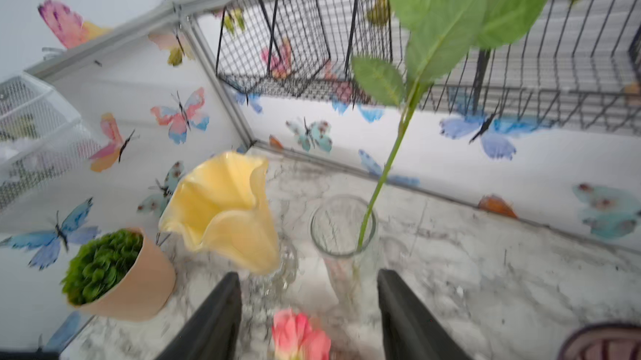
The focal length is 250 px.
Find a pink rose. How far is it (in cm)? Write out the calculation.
Location: (303, 345)
Edges: (272, 335), (330, 343)
Size in pixels = sqrt((330 - 272)**2 + (343 - 335)**2) = 59 px
Actual size ~ 7.3 cm
Distance = focal length * actual size / size in pixels = 250 * 7.3 / 59 = 30.9 cm
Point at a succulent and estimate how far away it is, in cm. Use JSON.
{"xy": [104, 259], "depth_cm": 41.8}
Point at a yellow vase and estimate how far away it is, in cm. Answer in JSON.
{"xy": [210, 195], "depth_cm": 36.8}
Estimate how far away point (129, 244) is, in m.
0.449
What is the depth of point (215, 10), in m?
0.537
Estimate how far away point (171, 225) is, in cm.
29.6
